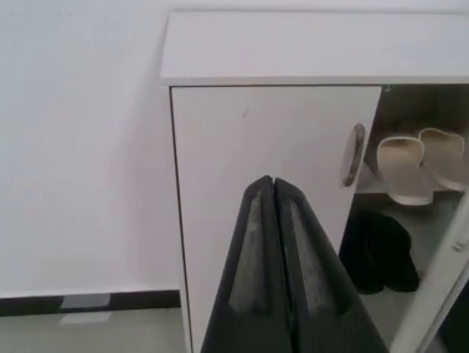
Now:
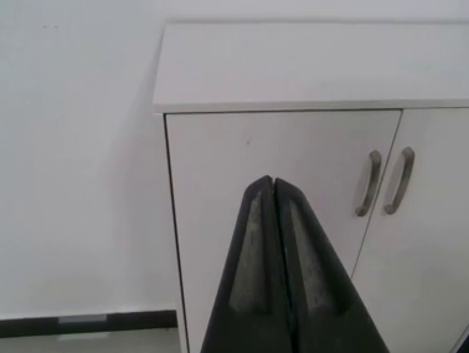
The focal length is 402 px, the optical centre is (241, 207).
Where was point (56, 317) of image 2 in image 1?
[62, 296]
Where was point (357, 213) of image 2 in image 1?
[344, 183]
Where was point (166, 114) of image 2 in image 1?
[172, 87]
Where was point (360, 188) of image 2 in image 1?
[346, 159]
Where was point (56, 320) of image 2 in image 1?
[62, 298]
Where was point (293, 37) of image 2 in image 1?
[287, 25]
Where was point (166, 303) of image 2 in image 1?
[170, 283]
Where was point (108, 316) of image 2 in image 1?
[112, 295]
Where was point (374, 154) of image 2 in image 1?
[358, 127]
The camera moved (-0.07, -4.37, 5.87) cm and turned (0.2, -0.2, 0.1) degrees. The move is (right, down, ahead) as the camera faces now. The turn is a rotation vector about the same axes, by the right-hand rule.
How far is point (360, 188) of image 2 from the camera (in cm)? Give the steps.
In image 1: (346, 159)
Lens distortion: small
Corrected for the turn = (346, 159) rotated by (-0.2, 0.2, -0.1) degrees = (347, 160)
Parallax in y = 160 − 188 = -28 px
Pixels from centre = 160 − 207 = -47 px
Depth = (focal length × move down − pixels from centre × move ahead) / parallax = (402 × (-4.37) − (-47) × 5.87) / (-28) = (-1756.74 − (-275.89)) / (-28) = -1480.85 / (-28) = 52.9 cm
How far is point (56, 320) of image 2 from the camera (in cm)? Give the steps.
In image 1: (62, 298)
Lens distortion: small
Corrected for the turn = (62, 298) rotated by (-0.2, 0.2, -0.1) degrees = (64, 300)
Parallax in y = 300 − 320 = -20 px
Pixels from centre = 300 − 207 = 93 px
Depth = (focal length × move down − pixels from centre × move ahead) / parallax = (402 × (-4.37) − 93 × 5.87) / (-20) = (-1756.74 − 545.91) / (-20) = -2302.65 / (-20) = 115.1 cm
